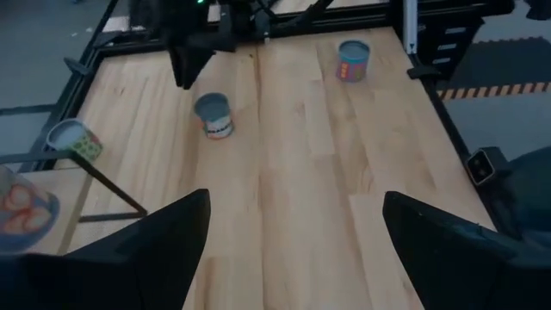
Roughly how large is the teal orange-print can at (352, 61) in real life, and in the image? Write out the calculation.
Actual span ≈ 8.2 cm
Edge pixels: (351, 82), (354, 41)
Span in the image = √((354 - 351)² + (82 - 41)²) = 41 px
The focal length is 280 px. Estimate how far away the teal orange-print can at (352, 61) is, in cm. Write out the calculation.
Distance = focal length × actual span / span in the image = 280 × 8.2 / 41 = 56.0 cm
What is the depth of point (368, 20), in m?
0.68
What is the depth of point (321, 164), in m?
0.47
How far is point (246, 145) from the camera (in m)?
0.51
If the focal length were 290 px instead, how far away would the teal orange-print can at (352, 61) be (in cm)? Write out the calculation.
Distance = focal length × actual span / span in the image = 290 × 8.2 / 41 = 58.0 cm
